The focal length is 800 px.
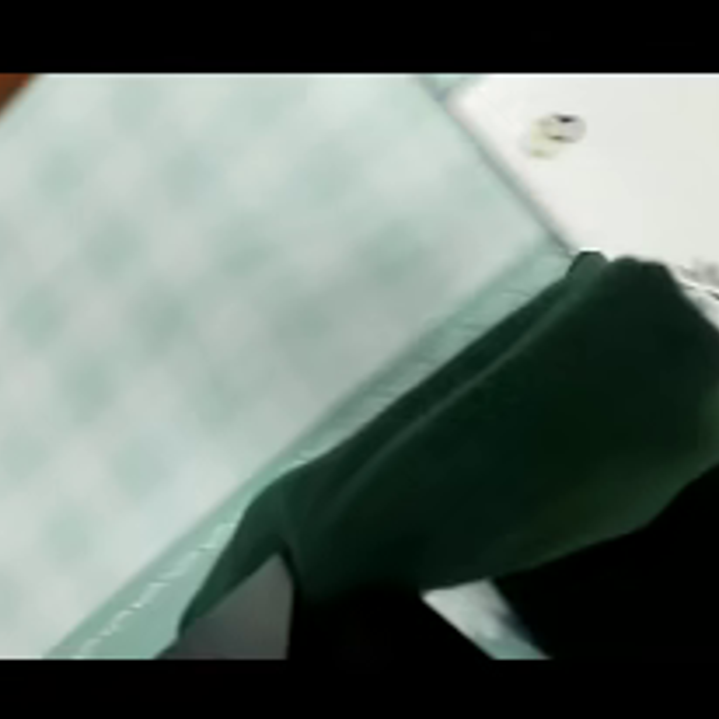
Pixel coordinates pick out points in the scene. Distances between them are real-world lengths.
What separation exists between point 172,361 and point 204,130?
0.578 feet

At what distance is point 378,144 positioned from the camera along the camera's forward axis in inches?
22.71

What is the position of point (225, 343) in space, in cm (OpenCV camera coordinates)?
(-10.0, -1.2, 59.5)

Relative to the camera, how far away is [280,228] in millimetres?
590

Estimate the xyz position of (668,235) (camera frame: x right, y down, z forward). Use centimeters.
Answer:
(19.3, -7.7, 52.2)

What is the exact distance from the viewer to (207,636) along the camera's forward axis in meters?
0.132

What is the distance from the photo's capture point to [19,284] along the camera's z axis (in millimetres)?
643

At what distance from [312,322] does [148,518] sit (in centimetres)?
19.6

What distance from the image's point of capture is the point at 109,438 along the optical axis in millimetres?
612

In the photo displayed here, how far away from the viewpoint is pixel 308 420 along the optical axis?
0.573 metres

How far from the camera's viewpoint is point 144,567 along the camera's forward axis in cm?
59.5

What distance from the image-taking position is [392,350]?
1.845ft

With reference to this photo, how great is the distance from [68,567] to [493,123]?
45.7 centimetres

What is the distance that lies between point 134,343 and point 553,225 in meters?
0.319

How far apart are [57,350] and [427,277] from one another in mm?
301

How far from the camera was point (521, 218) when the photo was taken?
547 millimetres

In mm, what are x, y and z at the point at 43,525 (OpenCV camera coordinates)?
(-253, 132, 620)

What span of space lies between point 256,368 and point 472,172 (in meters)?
0.204
